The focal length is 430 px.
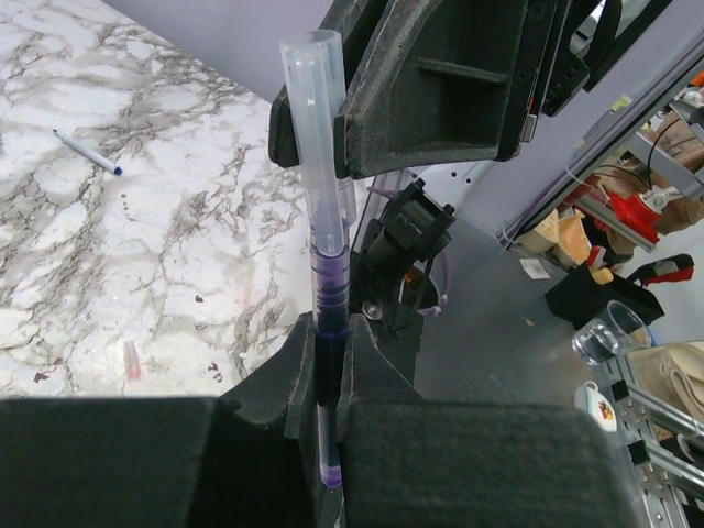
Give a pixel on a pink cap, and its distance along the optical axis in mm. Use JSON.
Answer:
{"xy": [132, 360], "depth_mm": 378}

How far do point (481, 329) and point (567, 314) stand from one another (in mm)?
229

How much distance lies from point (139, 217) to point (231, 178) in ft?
0.498

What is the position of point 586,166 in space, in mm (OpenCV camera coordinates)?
(401, -178, 742)

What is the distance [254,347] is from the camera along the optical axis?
0.451 m

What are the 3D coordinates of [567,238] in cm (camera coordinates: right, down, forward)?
(49.9, -7.4, 101.3)

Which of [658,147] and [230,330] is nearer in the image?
[230,330]

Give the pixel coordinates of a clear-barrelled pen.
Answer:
(314, 165)

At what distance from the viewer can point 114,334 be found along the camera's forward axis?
1.272 feet

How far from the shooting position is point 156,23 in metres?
0.751

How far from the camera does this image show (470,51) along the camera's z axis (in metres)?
0.129

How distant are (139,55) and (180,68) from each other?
0.063 m

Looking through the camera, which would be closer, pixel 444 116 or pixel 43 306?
pixel 444 116

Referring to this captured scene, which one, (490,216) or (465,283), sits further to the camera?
(490,216)

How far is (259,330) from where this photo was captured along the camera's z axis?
466 mm

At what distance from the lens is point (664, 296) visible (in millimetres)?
2149

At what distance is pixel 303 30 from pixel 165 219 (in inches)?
16.79

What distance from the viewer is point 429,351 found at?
57.2 centimetres

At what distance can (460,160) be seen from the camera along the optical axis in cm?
13.0
